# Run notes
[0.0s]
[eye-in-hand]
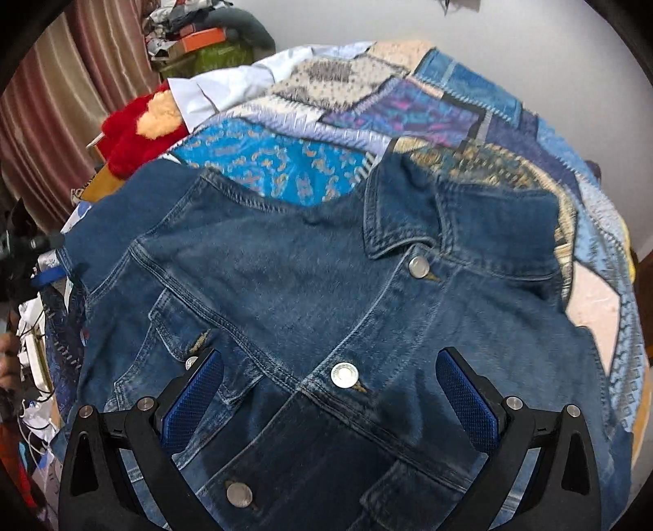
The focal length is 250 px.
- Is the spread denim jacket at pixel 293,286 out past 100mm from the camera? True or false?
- true
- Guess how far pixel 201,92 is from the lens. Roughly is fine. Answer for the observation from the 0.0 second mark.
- 376mm
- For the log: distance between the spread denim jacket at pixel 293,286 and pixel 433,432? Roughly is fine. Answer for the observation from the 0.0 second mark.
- 145mm
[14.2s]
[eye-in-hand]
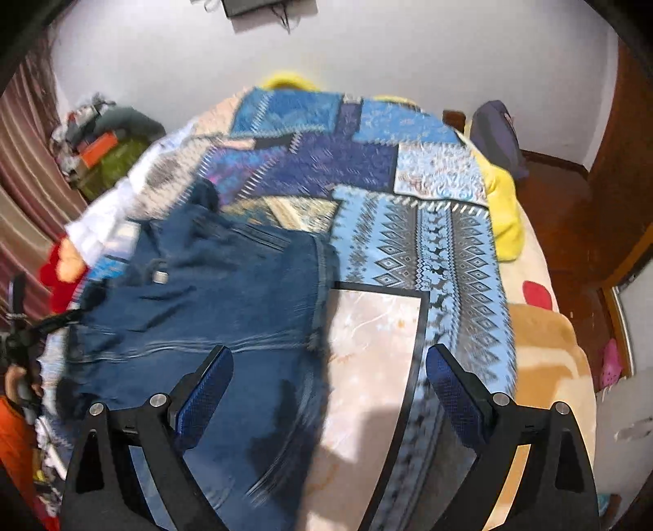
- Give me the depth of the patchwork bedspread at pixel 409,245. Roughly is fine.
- 234mm
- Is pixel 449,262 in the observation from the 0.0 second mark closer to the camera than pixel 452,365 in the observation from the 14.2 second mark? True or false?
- false
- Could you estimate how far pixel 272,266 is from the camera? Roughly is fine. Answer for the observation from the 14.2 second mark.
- 217mm
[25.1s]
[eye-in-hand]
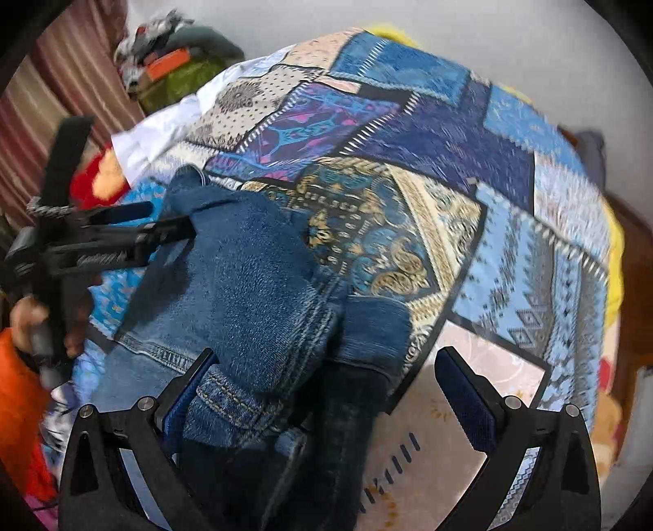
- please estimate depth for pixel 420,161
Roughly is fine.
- 207mm
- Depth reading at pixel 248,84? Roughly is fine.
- 394mm
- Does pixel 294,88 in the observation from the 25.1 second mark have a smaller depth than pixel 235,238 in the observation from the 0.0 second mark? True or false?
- false
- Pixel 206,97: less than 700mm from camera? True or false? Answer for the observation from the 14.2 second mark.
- false
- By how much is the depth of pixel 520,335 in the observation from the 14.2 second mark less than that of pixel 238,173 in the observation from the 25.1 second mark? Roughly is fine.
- 121mm
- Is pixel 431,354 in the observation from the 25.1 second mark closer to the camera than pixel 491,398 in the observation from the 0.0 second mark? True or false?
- false
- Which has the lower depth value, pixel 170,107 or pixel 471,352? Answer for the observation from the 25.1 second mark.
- pixel 471,352
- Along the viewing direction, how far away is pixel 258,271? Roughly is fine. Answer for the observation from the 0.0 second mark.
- 203mm
